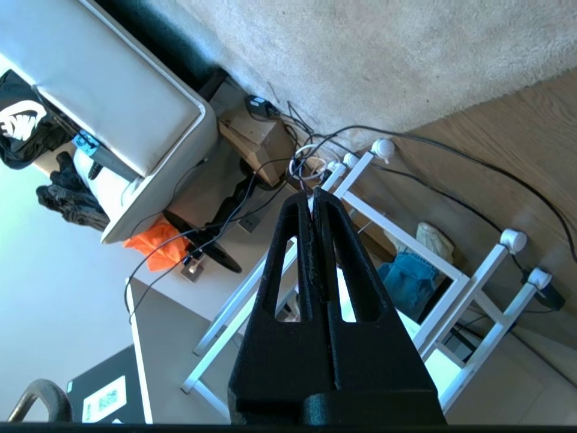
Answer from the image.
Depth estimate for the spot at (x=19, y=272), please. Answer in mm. 1739 mm from the camera.
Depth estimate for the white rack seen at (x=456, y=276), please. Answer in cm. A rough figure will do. Roughly 84 cm.
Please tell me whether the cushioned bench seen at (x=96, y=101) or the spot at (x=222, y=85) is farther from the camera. It would be the spot at (x=222, y=85).
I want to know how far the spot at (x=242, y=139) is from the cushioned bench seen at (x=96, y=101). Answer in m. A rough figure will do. 0.47 m
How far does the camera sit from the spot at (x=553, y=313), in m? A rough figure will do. 1.16 m, roughly.
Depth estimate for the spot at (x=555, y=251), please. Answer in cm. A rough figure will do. The depth is 82 cm.
